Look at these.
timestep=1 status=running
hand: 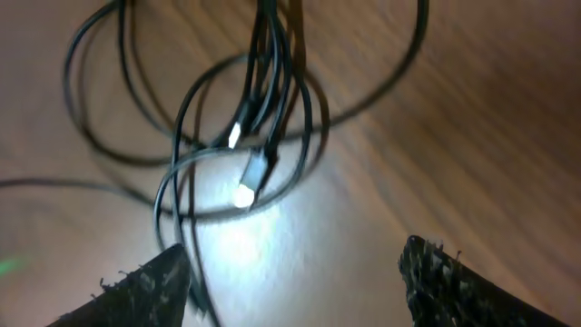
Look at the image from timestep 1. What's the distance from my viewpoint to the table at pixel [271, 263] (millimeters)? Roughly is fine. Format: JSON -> {"value_mm": 207}
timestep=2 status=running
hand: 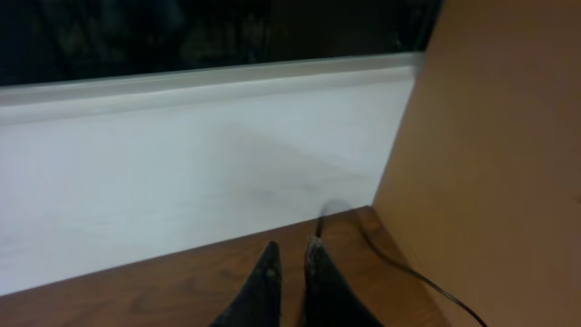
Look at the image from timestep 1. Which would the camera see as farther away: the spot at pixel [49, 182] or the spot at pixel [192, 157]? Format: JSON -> {"value": "spot at pixel [49, 182]"}
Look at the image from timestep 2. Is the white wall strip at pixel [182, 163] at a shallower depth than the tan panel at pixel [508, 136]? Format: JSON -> {"value": false}
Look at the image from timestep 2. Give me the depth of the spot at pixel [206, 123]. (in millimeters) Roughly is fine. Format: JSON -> {"value_mm": 447}
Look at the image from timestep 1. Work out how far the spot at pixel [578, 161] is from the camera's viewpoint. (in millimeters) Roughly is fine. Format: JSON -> {"value_mm": 151}
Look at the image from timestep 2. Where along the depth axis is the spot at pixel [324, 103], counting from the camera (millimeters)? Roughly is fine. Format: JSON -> {"value_mm": 497}
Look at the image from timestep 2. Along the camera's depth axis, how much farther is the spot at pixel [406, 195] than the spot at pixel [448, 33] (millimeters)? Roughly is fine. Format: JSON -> {"value_mm": 162}
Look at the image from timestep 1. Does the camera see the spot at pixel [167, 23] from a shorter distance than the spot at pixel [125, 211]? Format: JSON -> {"value": true}
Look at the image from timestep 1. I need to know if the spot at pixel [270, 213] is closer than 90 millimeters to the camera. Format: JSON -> {"value": false}
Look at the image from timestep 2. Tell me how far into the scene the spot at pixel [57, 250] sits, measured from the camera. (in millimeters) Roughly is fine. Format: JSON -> {"value_mm": 499}
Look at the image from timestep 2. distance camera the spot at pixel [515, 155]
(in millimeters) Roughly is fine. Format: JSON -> {"value_mm": 386}
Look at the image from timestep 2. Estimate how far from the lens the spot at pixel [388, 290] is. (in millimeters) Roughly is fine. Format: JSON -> {"value_mm": 595}
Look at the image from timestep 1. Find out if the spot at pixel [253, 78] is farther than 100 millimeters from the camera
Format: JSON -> {"value": true}
